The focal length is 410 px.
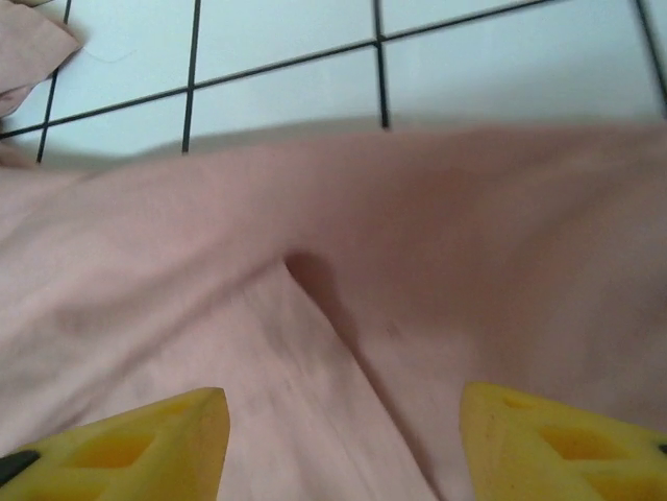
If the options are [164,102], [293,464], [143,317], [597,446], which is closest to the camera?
[597,446]

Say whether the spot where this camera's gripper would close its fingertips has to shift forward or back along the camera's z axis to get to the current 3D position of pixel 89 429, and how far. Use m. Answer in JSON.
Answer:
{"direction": "back", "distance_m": 0.023}

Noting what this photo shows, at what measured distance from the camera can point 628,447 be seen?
0.06 meters

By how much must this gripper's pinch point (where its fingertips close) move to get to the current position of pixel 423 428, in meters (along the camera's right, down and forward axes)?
(0.029, 0.024, 0.046)

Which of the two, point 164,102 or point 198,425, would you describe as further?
point 164,102

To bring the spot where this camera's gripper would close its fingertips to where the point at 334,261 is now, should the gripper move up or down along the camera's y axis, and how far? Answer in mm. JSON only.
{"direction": "up", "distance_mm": 32}

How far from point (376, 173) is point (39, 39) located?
246 mm

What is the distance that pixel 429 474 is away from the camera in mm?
135

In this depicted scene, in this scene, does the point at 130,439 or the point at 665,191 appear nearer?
the point at 130,439

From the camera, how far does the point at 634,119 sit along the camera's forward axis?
144 millimetres

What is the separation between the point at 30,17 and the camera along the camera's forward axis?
268mm

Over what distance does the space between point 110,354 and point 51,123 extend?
5.91 inches

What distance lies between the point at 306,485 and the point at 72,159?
0.679 feet

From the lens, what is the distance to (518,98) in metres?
0.16

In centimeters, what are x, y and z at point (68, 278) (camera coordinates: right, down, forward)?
(-13.3, 1.2, 20.4)

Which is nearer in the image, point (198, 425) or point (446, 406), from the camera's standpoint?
point (198, 425)

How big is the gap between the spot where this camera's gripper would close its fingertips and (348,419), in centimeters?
5.9

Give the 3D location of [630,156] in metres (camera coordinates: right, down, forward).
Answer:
(0.103, -0.034, 0.141)

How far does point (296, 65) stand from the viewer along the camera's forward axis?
0.643 feet

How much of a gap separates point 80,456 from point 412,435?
105mm

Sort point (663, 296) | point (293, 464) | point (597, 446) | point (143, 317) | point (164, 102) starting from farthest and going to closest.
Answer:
point (164, 102) → point (143, 317) → point (293, 464) → point (663, 296) → point (597, 446)

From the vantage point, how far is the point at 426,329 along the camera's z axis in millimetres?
147

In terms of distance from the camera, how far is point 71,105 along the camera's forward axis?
0.779 feet

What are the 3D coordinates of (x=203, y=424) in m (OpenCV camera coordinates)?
(-0.025, 0.033, 0.079)

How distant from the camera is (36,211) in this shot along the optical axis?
0.731 ft

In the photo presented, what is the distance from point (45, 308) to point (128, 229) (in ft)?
0.19

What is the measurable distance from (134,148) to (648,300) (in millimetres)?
231
